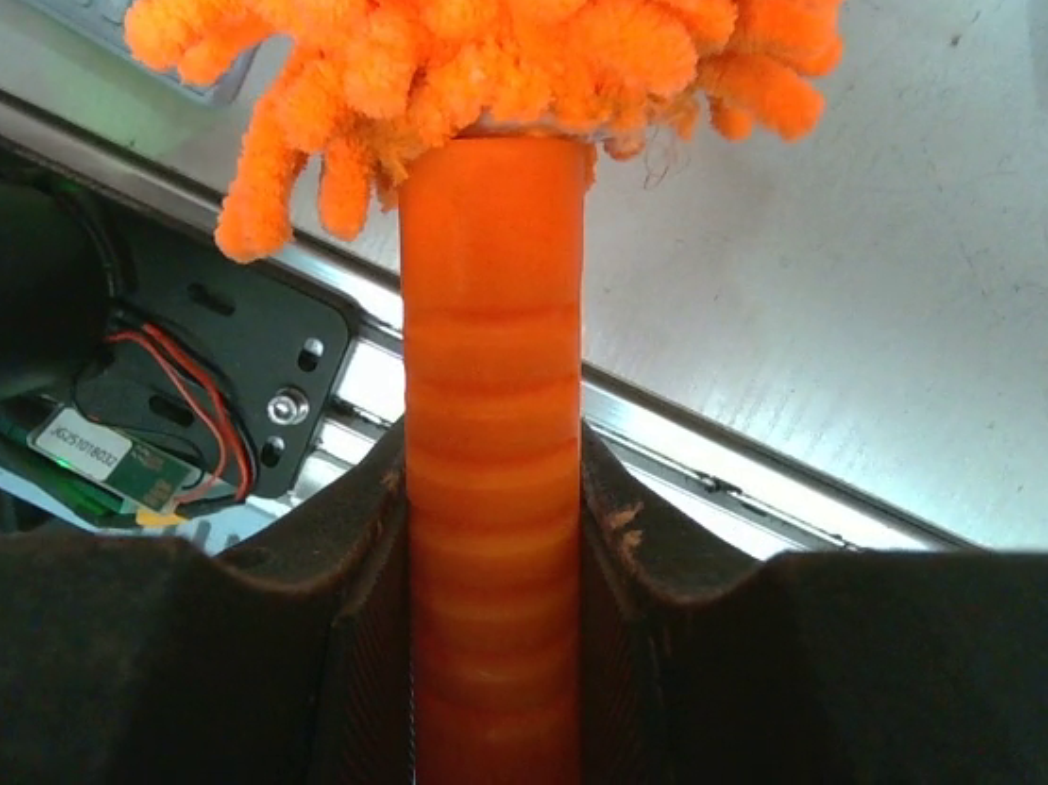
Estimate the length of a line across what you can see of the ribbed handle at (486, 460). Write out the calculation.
True size: about 2.2 cm
Opposite edges: (408, 459), (578, 463)
Size in pixels = sqrt((578 - 408)^2 + (463 - 459)^2) = 170 px
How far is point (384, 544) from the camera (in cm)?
8.6
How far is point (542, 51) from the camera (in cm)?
8.0
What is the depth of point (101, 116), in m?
0.230
